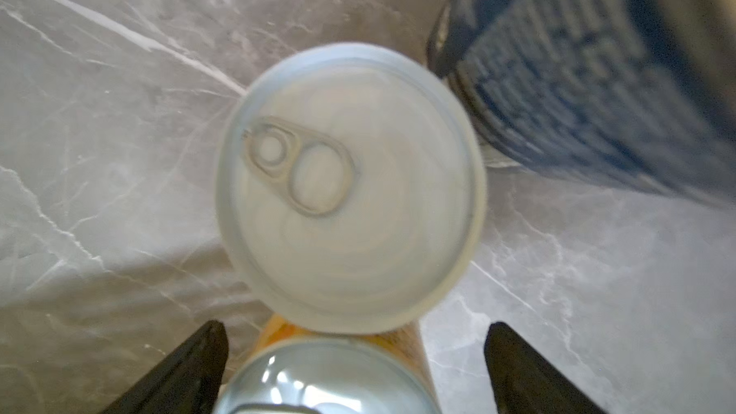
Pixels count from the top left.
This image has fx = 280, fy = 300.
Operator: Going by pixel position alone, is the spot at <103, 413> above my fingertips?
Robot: No.
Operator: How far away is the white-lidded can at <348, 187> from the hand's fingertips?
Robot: The fingertips are 5.2 cm from the white-lidded can at <348, 187>.
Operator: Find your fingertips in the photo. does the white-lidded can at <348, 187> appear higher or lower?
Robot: In the photo, the white-lidded can at <348, 187> appears higher than the fingertips.
